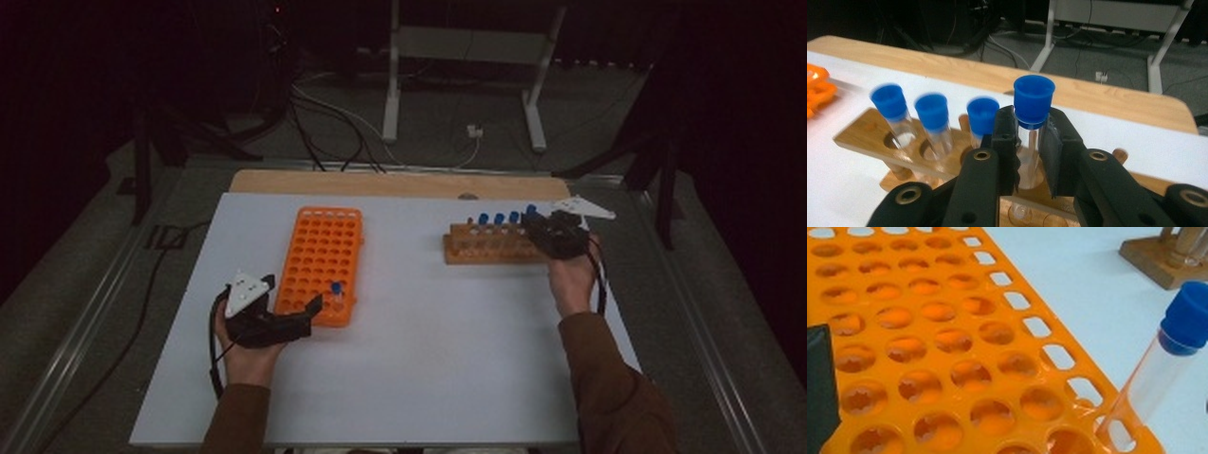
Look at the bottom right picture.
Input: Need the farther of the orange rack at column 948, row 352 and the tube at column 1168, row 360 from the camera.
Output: I'd go with the orange rack.
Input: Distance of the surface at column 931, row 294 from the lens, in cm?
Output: 20.3 cm.
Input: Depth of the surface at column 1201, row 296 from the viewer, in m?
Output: 0.115 m or so.
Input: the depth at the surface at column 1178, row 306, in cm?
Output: That's 11.7 cm.
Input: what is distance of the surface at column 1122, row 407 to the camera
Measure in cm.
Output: Looks like 14.9 cm.
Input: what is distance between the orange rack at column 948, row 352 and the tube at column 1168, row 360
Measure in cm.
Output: About 9.4 cm.
